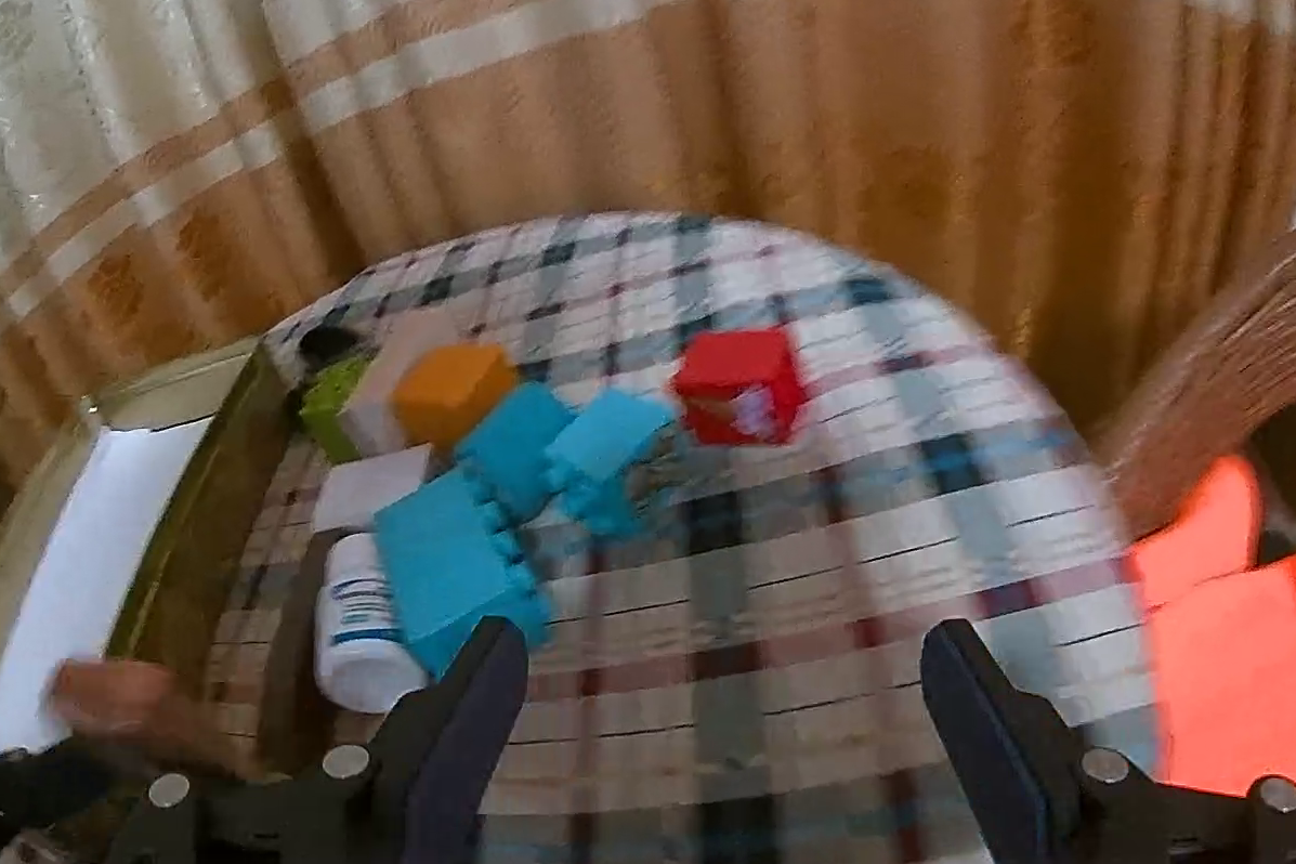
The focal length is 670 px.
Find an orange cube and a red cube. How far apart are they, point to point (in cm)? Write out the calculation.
Orange cube: pixel (440, 402), depth ~ 24.4 cm
Red cube: pixel (741, 387), depth ~ 22.8 cm
Offset across the image ~ 11.7 cm
Depth offset = 24.4 - 22.8 = 1.6 cm
Total distance = sqrt(offset across the image**2 + depth offset**2) = sqrt(11.7**2 + 1.6**2) = 11.8 cm
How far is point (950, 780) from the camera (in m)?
0.142
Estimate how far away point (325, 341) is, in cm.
30.7
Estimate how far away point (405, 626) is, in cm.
17.7
